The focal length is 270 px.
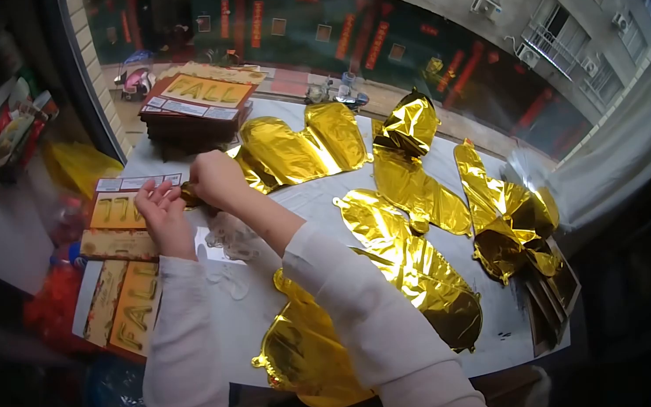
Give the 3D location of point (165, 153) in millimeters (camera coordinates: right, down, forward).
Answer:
(-330, -111, 485)

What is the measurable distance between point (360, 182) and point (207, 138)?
1.062 ft

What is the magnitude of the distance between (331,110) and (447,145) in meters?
0.333

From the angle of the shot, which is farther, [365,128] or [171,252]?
[365,128]

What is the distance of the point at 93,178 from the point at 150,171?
1.648ft

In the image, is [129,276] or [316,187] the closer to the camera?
[129,276]

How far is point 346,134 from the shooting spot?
1.958 ft

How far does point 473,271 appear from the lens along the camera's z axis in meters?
0.497

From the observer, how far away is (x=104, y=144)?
2.314 ft

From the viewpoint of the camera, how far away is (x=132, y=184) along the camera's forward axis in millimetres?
416

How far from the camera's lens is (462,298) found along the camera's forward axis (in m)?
0.457

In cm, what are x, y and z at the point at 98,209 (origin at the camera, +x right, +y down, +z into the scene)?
(-42.1, 0.3, 37.3)

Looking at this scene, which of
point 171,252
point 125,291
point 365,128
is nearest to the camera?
point 171,252

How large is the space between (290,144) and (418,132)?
0.296 m

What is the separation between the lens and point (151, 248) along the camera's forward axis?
0.363 meters

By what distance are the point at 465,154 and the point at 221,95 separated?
2.074ft

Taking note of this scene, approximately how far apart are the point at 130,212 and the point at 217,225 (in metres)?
0.168

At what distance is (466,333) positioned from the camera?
1.383ft

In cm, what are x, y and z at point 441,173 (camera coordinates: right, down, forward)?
(28.4, -7.6, 61.5)

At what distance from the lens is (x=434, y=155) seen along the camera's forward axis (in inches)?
25.31

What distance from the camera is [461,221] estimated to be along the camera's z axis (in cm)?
55.0

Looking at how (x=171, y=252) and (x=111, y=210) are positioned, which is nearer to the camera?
(x=171, y=252)

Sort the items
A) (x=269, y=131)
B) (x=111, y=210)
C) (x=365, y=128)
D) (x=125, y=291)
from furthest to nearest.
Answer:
(x=365, y=128), (x=269, y=131), (x=111, y=210), (x=125, y=291)
